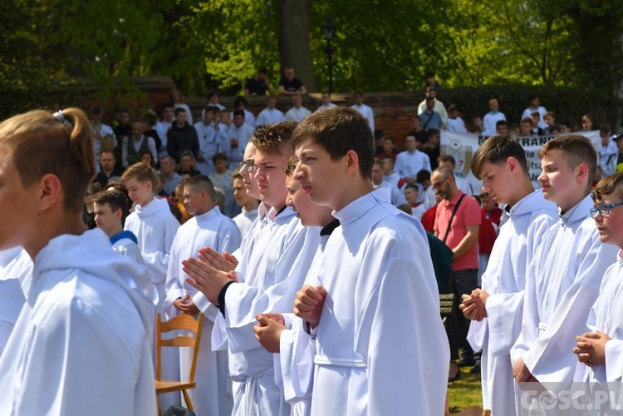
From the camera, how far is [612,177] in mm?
5516

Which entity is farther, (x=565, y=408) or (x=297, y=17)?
(x=297, y=17)

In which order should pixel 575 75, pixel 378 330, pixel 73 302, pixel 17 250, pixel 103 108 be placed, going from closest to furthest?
pixel 73 302, pixel 378 330, pixel 17 250, pixel 103 108, pixel 575 75

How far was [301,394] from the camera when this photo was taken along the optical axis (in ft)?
14.1

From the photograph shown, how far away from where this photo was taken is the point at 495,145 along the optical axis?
687 cm

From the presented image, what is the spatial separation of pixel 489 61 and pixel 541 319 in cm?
3620

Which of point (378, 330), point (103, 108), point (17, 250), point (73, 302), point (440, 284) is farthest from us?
point (103, 108)

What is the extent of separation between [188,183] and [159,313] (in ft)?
4.57

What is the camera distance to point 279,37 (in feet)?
92.7

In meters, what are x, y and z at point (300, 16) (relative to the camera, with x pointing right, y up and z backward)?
(-0.32, 5.47, -28.09)

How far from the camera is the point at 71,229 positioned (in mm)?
2674

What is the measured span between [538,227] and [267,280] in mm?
2192

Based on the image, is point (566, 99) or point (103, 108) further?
point (566, 99)

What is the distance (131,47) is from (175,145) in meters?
5.33

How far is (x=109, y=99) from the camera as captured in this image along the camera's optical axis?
22250 millimetres

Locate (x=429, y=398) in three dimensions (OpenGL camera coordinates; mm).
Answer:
(456, -739, -3816)

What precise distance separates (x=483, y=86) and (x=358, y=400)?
87.5 ft

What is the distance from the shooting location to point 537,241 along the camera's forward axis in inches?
265

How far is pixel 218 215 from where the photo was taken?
9.73m

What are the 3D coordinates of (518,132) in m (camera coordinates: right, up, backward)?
(5.12, 1.86, -24.33)

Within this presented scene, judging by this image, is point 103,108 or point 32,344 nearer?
point 32,344

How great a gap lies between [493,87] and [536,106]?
3352 millimetres

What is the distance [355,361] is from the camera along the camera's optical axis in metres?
3.90
